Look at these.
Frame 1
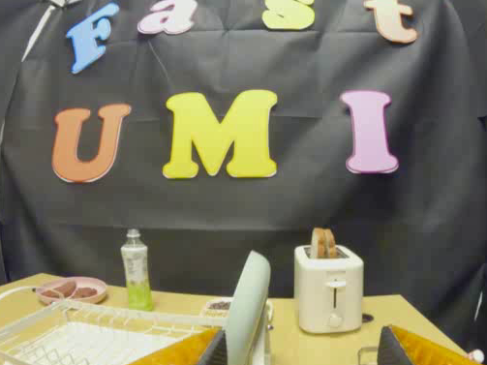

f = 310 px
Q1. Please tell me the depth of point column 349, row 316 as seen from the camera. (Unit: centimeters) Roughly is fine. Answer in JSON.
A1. {"answer_cm": 49}

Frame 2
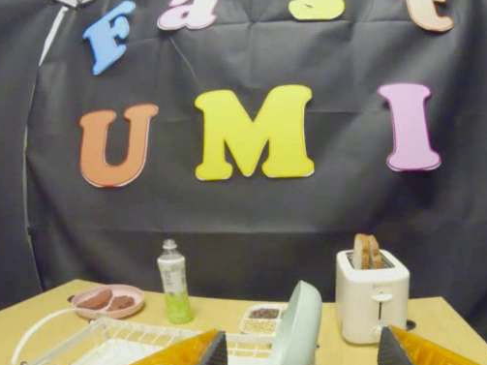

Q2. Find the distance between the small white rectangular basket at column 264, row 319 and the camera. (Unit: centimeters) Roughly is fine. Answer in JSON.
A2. {"answer_cm": 62}

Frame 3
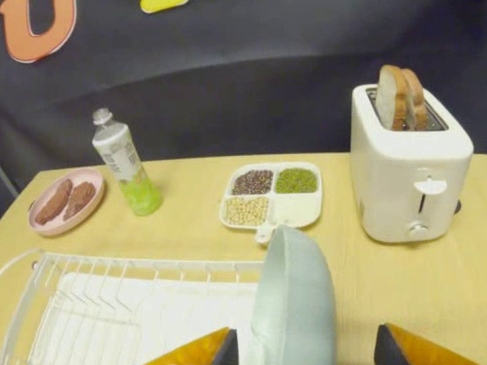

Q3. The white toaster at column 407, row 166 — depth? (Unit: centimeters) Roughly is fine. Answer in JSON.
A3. {"answer_cm": 30}

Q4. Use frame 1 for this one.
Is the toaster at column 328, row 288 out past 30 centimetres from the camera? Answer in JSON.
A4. {"answer": true}

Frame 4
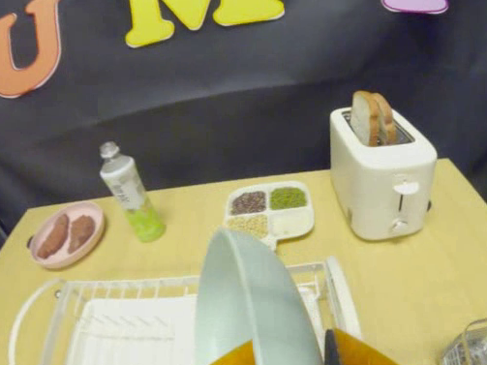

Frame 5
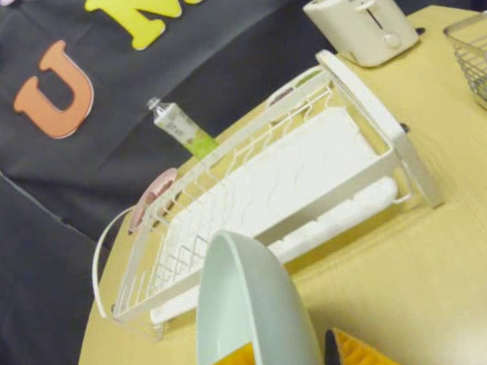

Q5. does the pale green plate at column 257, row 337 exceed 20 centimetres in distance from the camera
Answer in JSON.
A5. {"answer": false}

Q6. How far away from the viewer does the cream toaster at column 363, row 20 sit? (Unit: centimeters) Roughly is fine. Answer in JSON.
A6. {"answer_cm": 41}

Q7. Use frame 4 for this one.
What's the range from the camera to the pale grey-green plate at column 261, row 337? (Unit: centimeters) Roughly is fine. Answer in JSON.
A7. {"answer_cm": 9}

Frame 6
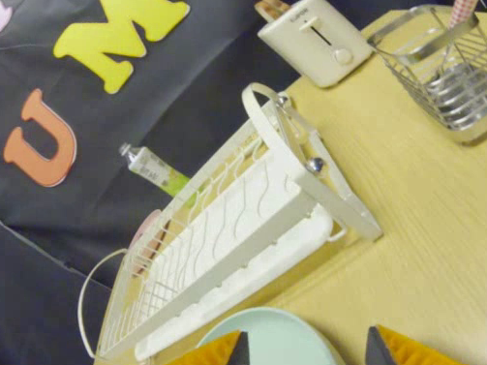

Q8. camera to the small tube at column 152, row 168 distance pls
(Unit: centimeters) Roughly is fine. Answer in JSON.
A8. {"answer_cm": 64}

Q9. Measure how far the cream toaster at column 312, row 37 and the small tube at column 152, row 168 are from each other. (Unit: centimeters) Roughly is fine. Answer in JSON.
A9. {"answer_cm": 43}

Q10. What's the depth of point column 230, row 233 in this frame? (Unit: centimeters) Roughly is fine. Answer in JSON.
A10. {"answer_cm": 36}

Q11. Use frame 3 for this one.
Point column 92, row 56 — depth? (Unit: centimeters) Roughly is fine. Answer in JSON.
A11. {"answer_cm": 63}

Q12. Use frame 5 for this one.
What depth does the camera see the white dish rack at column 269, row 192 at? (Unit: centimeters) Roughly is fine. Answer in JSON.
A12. {"answer_cm": 40}

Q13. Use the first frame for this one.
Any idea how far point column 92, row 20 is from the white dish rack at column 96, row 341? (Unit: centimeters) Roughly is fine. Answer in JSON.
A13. {"answer_cm": 129}

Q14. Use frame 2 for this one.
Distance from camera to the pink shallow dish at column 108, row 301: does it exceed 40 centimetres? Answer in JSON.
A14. {"answer": true}

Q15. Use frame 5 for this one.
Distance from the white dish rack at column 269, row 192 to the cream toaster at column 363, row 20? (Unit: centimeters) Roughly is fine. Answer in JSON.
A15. {"answer_cm": 35}

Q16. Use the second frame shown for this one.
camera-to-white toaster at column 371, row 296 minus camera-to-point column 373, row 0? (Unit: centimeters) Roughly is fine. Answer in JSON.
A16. {"answer_cm": -44}

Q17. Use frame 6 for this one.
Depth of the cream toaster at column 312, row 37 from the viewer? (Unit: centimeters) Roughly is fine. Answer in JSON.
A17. {"answer_cm": 42}

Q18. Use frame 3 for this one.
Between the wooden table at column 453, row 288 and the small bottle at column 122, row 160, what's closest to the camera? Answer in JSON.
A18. {"answer": "wooden table"}

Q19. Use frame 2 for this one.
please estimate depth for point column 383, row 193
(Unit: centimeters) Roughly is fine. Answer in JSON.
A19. {"answer_cm": 82}

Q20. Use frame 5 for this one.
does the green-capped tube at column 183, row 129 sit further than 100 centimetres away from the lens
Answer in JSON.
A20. {"answer": false}

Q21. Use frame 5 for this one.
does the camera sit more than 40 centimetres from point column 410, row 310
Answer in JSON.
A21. {"answer": false}

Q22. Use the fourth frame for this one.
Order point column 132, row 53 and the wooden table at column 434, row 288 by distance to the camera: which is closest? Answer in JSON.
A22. {"answer": "wooden table at column 434, row 288"}

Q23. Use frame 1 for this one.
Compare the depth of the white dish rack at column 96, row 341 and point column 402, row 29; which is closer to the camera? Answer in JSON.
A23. {"answer": "white dish rack at column 96, row 341"}

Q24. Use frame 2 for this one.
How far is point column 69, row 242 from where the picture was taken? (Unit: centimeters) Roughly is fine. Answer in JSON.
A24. {"answer_cm": 98}

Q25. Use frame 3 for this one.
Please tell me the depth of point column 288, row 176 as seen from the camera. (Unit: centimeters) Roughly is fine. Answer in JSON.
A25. {"answer_cm": 55}

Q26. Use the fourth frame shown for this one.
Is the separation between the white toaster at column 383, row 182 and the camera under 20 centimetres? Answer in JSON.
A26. {"answer": false}

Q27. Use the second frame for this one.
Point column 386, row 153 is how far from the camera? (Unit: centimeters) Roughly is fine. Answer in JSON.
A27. {"answer_cm": 83}

